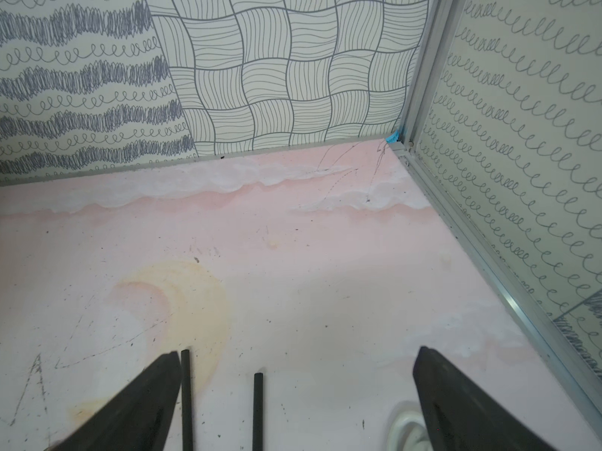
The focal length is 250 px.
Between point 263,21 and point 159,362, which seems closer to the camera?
point 159,362

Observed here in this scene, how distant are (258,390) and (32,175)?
1.695ft

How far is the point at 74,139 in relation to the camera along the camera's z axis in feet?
1.282

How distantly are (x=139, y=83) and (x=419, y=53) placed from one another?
43.2cm

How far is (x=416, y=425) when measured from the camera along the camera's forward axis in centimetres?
19.2

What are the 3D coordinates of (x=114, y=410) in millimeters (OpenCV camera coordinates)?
(-49, 45, 66)

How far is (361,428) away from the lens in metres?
0.197

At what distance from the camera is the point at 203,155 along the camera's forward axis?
453 millimetres

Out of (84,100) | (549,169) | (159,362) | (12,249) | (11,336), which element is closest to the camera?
(159,362)

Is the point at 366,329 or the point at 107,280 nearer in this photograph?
the point at 366,329

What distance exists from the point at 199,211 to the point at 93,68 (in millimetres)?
232

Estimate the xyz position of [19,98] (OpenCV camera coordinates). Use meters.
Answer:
(-0.395, -0.165, 0.338)

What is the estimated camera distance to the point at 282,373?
22.0 centimetres

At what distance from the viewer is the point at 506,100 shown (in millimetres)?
307

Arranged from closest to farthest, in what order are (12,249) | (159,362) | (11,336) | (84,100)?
(159,362) < (11,336) < (12,249) < (84,100)

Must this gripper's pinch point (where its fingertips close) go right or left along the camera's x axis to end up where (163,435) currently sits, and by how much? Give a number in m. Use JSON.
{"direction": "left", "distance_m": 0.044}

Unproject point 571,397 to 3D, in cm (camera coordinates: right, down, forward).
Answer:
(21.5, 12.8, 20.9)

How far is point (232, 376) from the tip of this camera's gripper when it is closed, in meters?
0.154

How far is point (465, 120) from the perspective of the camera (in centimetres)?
37.5

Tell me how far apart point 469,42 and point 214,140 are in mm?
404

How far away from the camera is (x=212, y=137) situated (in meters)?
0.432

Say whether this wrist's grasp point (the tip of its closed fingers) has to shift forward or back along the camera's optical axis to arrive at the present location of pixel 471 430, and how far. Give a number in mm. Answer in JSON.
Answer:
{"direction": "back", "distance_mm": 26}

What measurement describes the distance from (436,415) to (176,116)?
453 mm

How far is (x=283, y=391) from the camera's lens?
0.212m

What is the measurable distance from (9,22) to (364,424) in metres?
0.548

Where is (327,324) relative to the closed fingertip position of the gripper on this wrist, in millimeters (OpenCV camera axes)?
(27, 40, 150)

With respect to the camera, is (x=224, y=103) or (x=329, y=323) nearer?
(x=329, y=323)
